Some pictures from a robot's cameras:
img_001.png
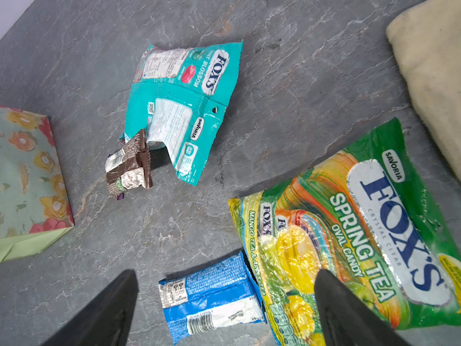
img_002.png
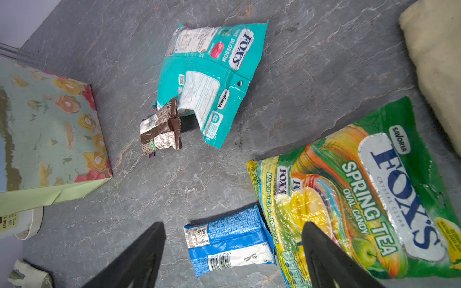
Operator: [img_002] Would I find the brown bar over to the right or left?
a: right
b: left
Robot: b: left
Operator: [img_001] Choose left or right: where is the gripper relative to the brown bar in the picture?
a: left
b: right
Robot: b: right
